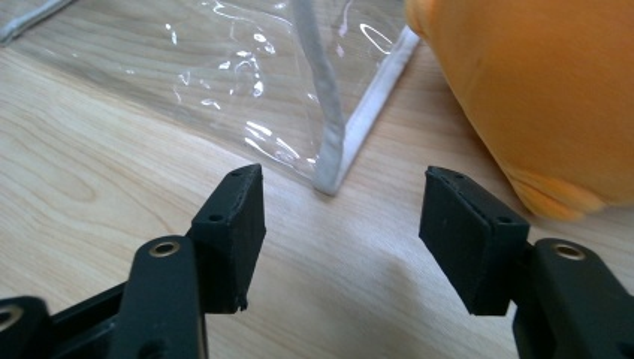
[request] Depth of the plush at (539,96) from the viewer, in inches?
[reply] 4 in
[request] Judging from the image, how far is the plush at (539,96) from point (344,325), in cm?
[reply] 9 cm
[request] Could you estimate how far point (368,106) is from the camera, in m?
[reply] 0.16 m
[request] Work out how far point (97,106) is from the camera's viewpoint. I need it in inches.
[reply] 7 in
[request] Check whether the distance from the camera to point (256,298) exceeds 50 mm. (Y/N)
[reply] Y
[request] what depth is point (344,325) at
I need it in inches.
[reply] 4 in
